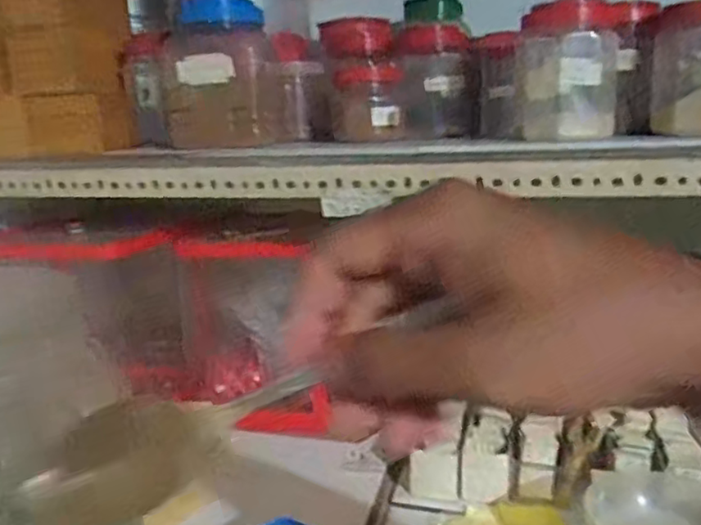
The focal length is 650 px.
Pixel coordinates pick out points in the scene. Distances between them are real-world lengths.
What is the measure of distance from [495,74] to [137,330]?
2.014ft

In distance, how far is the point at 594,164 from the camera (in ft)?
2.109

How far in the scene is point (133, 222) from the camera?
920 mm

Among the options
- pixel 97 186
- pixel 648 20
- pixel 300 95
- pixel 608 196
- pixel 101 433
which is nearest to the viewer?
pixel 101 433

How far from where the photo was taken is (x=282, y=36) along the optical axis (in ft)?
3.104

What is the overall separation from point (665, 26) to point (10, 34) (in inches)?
31.33

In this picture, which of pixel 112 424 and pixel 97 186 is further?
pixel 97 186

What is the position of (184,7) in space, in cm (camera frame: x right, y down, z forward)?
(-19.8, -30.5, 77.8)

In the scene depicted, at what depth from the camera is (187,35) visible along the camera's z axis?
784mm

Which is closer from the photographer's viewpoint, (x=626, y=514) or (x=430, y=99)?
(x=626, y=514)

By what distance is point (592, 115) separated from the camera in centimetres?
71.8

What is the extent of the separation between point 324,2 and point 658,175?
0.600 metres

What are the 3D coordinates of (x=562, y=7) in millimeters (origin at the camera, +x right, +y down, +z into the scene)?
(230, -277, 706)

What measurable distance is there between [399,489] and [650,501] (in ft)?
0.919

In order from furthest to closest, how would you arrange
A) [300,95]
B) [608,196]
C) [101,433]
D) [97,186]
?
[300,95], [97,186], [608,196], [101,433]

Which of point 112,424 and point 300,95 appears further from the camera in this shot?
point 300,95

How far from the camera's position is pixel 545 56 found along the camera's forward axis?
27.55 inches

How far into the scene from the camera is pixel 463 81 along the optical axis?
858 millimetres

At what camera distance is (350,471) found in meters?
0.810

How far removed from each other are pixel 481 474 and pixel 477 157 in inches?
14.60

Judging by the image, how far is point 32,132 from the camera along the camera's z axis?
896 millimetres

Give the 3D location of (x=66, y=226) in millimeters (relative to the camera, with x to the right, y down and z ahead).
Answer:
(-405, -51, 929)

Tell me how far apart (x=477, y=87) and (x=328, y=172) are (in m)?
0.267
